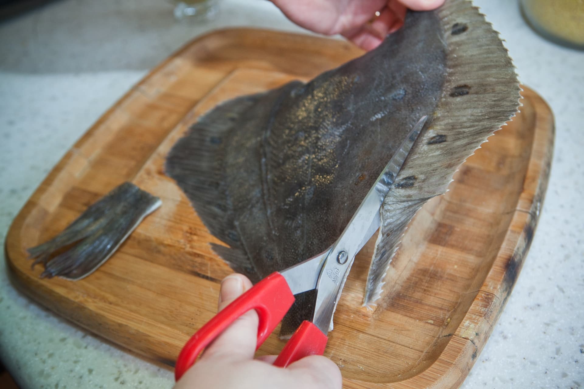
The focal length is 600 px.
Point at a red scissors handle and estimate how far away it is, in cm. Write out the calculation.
Location: (269, 318)
Edge pixels: (185, 344), (314, 324)
Span in the image = sqrt((314 - 185)**2 + (344 - 324)**2) = 131 px
True span ~ 6.6 cm
Distance from the camera = focal length * true span / span in the image = 600 * 6.6 / 131 = 30.2 cm
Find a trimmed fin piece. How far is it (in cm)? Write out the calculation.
Location: (95, 233)
Edge pixels: (41, 274), (149, 194)
Span in the image = sqrt((149 - 41)**2 + (274 - 194)**2) = 134 px
True span ~ 10.1 cm
Distance from the camera = focal length * true span / span in the image = 600 * 10.1 / 134 = 45.2 cm
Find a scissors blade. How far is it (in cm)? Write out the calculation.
Location: (357, 234)
Edge pixels: (313, 322), (425, 115)
Span in the image = sqrt((425 - 313)**2 + (322 - 115)**2) = 235 px
True span ~ 13.7 cm
Distance from the camera = focal length * true span / span in the image = 600 * 13.7 / 235 = 35.0 cm
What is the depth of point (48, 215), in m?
0.487
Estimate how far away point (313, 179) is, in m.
0.409
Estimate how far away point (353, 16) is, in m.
0.548
